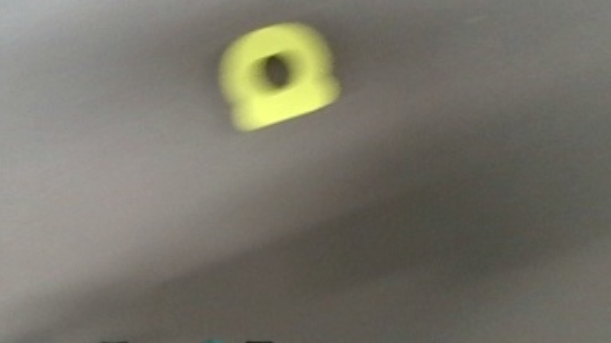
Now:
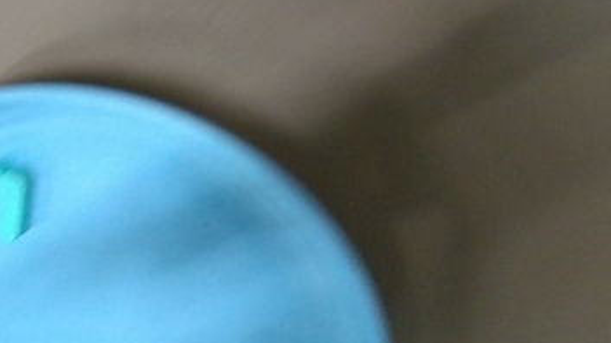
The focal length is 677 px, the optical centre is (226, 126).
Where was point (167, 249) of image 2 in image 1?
out of view
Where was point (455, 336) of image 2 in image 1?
out of view
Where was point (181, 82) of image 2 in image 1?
out of view
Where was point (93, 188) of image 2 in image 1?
out of view
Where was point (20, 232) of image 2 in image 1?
out of view
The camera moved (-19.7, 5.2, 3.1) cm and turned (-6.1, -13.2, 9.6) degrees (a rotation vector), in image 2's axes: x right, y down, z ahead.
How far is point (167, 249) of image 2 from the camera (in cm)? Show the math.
Same point in image 1: out of view, so can't triangulate
Estimated depth: about 22.5 cm
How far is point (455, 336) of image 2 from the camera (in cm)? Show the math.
Same point in image 1: out of view, so can't triangulate
Estimated depth: about 22.5 cm
